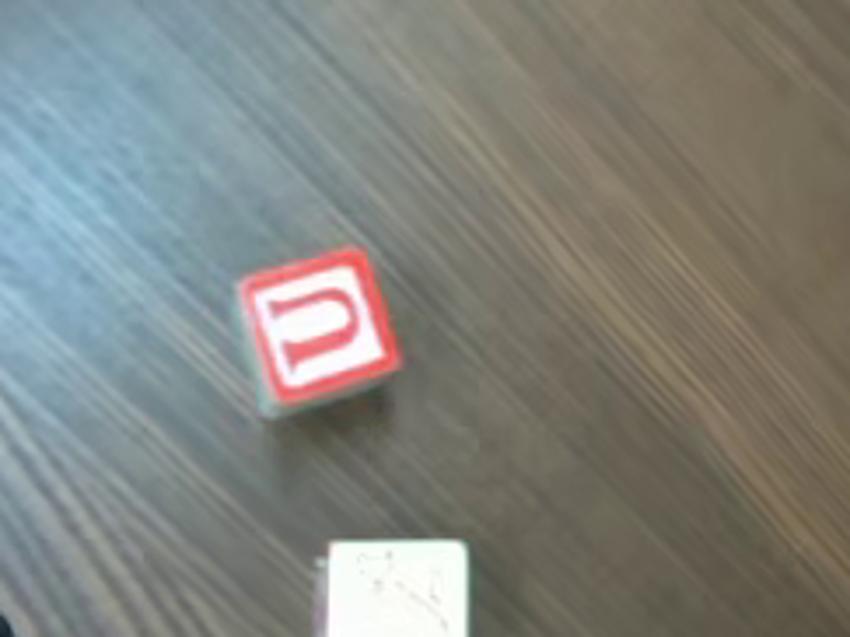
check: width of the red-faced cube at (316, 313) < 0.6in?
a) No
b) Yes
a) No
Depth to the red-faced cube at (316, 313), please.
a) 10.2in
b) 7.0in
a) 10.2in
